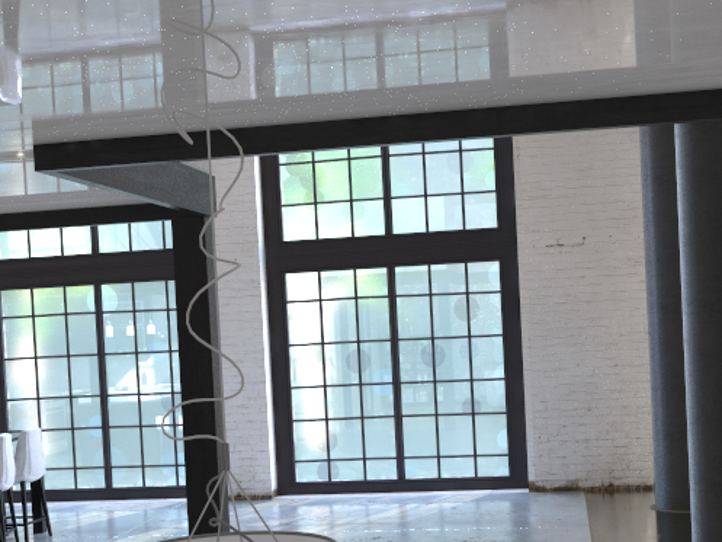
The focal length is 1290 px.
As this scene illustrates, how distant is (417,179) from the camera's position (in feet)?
41.4

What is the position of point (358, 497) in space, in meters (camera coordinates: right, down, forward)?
(-0.03, 2.17, 12.21)

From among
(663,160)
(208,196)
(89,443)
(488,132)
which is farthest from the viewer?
(89,443)

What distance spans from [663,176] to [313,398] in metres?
4.13

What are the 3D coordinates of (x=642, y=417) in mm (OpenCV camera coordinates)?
(2599, 1358, 11910)

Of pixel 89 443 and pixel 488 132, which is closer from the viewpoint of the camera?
pixel 488 132

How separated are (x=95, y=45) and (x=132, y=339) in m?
10.5

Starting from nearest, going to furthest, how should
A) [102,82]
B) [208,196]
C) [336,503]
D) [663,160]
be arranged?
[102,82] → [208,196] → [663,160] → [336,503]

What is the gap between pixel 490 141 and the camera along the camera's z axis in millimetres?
12527

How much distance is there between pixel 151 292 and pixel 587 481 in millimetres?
4684

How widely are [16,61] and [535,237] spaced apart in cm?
956

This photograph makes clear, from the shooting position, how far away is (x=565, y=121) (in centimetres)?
383

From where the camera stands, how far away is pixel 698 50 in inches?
125

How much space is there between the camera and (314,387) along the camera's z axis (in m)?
12.7

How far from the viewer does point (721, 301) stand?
747 cm

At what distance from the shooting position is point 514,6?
2630 mm

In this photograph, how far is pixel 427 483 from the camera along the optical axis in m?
12.4

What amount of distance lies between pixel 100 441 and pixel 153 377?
87 centimetres

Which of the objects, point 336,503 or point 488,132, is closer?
point 488,132

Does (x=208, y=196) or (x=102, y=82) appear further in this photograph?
(x=208, y=196)

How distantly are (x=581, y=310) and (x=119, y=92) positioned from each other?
9.17m

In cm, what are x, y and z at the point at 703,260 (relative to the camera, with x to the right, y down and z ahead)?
(198, -5, 753)

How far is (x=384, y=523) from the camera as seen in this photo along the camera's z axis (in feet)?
34.6
